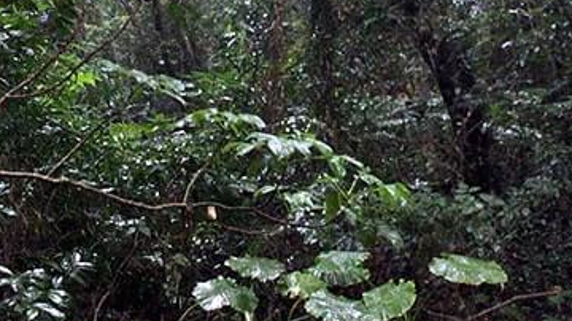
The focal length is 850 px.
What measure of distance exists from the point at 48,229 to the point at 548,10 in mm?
3825

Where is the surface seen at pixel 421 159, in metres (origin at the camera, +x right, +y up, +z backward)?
(1.01, 0.01, -6.33)

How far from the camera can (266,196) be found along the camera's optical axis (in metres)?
5.01

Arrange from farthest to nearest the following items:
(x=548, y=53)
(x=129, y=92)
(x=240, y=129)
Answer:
(x=548, y=53), (x=129, y=92), (x=240, y=129)

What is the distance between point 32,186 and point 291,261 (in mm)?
1584

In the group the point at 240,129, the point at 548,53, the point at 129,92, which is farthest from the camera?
the point at 548,53

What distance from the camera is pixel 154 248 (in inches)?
182

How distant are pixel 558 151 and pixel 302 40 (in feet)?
6.62

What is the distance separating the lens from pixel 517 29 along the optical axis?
6225mm

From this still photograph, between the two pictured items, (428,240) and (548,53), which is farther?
(548,53)

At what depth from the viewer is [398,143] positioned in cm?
619

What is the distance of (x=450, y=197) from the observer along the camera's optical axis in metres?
5.95

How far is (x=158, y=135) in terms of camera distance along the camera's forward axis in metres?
4.79

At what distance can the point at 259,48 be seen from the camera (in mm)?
5973

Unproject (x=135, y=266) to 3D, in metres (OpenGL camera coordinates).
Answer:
(-0.81, -0.57, -4.59)

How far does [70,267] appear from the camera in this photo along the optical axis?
13.5 feet

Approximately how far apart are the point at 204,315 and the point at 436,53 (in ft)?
8.90

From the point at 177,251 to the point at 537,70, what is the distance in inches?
135

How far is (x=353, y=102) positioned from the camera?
19.8 feet

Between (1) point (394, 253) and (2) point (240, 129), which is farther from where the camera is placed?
(1) point (394, 253)

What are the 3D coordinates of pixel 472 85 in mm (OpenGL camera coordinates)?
(1417, 575, -6474)

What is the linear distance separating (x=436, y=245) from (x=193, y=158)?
1.74 metres

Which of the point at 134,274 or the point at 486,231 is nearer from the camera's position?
the point at 134,274
